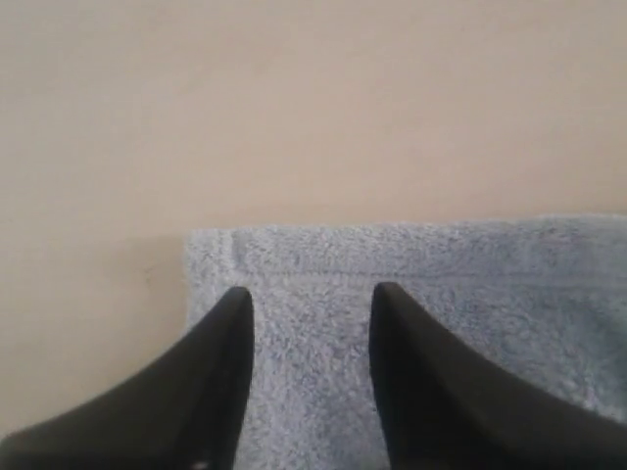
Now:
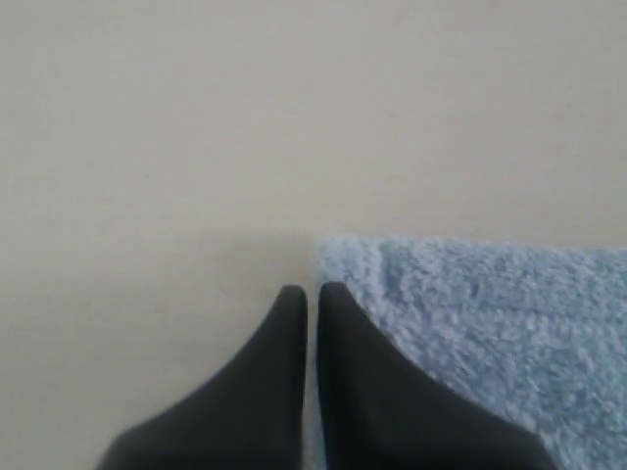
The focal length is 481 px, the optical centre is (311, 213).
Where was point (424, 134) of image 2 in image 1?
[221, 167]
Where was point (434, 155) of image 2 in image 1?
[227, 182]
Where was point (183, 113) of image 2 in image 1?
[44, 169]
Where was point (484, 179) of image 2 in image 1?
[261, 197]
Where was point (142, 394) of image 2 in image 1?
[17, 388]
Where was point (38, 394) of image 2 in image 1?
out of view
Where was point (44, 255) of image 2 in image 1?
out of view
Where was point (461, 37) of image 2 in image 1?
[248, 88]
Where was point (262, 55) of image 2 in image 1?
[103, 116]
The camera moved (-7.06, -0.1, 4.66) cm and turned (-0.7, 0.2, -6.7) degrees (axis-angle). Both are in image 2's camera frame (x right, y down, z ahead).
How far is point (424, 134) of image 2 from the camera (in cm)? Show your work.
Match in image 1: (221, 167)
Lens distortion: small
Corrected for the turn = (221, 167) rotated by (0.7, -0.2, 6.7) degrees = (225, 151)
Parallax in x = 225 − 424 = -199 px
Pixels from centre = 225 − 311 = -86 px
Depth = (focal length × move right − pixels from centre × move ahead) ÷ parallax = (481 × (-7.06) − (-86) × 4.66) ÷ (-199) = (-3395.86 − (-400.76)) ÷ (-199) = -2995.1 ÷ (-199) = 15.1 cm
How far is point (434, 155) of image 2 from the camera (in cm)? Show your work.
Match in image 1: (227, 182)
Lens distortion: small
Corrected for the turn = (227, 182) rotated by (0.7, -0.2, 6.7) degrees = (230, 166)
Parallax in x = 230 − 434 = -204 px
Pixels from centre = 230 − 311 = -81 px
Depth = (focal length × move right − pixels from centre × move ahead) ÷ parallax = (481 × (-7.06) − (-81) × 4.66) ÷ (-204) = (-3395.86 − (-377.46)) ÷ (-204) = -3018.4 ÷ (-204) = 14.8 cm
